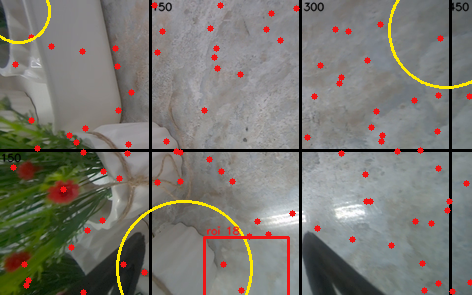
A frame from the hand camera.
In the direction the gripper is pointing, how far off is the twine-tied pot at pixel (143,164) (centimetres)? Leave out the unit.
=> 7.3
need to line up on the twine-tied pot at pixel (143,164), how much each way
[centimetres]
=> left 8.1, up 0.3
